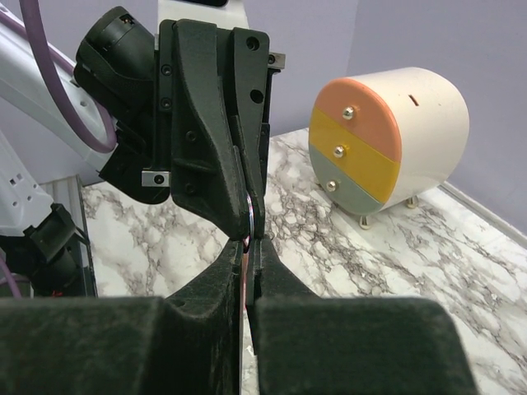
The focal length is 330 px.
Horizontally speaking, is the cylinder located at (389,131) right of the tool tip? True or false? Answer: true
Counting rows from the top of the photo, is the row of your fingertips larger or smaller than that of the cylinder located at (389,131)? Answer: larger
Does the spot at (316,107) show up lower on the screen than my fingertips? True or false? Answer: false
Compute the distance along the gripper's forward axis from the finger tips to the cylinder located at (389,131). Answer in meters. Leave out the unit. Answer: 0.294
